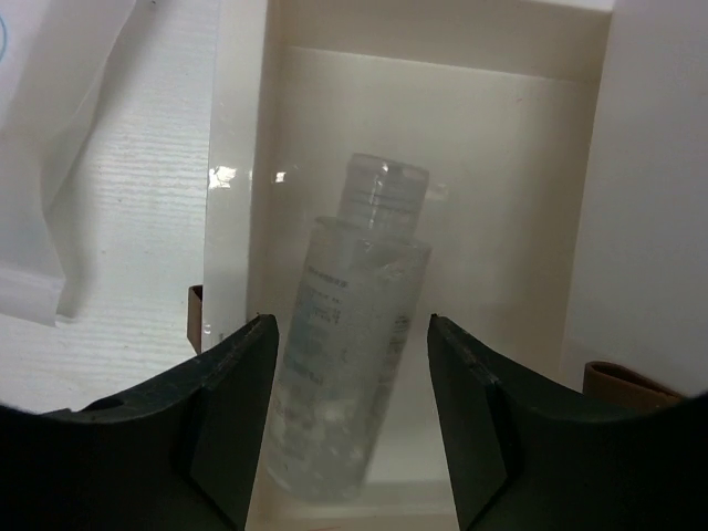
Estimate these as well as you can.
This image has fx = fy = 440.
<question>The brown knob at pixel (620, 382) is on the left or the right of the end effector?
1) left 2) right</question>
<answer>2)</answer>
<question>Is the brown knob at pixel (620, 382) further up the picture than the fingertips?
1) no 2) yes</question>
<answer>1)</answer>
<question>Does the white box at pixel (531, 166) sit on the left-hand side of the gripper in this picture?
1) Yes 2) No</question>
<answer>2)</answer>
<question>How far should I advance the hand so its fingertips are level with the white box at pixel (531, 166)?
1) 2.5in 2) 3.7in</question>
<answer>2)</answer>
